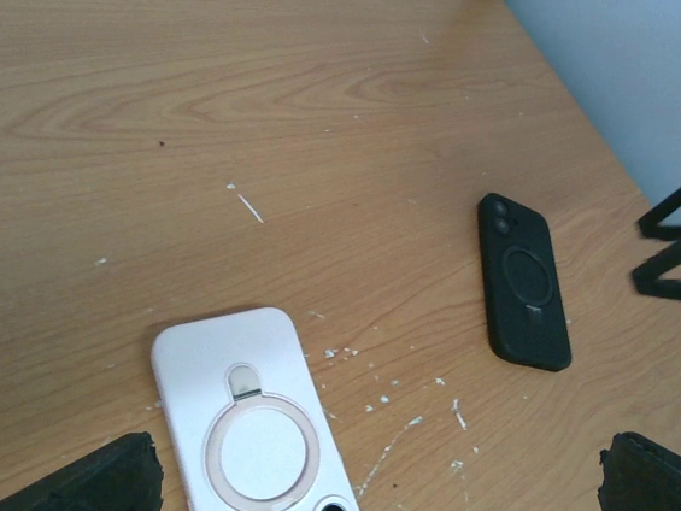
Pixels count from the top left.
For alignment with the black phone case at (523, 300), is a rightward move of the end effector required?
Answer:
Yes.
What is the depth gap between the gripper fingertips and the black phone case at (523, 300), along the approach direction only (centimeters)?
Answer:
26 cm more.
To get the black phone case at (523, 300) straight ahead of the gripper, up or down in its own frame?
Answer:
Move down.
